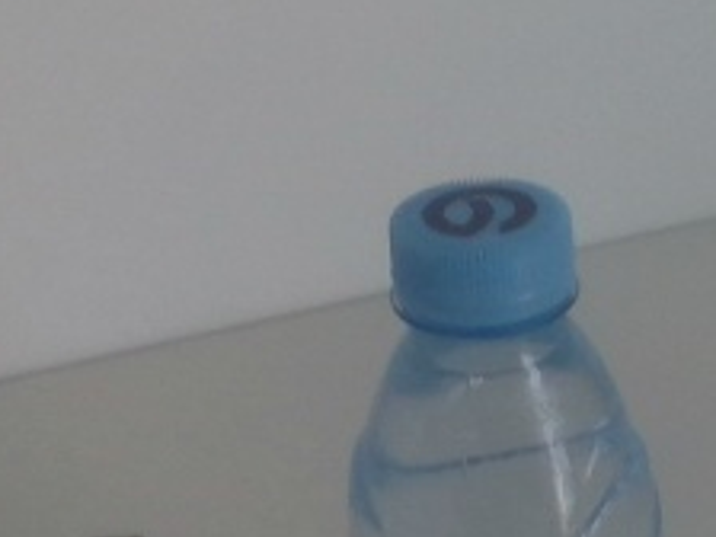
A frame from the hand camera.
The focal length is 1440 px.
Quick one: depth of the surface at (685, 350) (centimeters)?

51.1 cm

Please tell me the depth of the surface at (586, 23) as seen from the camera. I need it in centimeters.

54.3 cm

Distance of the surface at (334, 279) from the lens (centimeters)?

56.9 cm

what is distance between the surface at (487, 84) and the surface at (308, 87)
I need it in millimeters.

68 mm

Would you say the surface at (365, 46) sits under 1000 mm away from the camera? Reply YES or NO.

YES

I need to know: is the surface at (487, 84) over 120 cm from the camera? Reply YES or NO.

NO

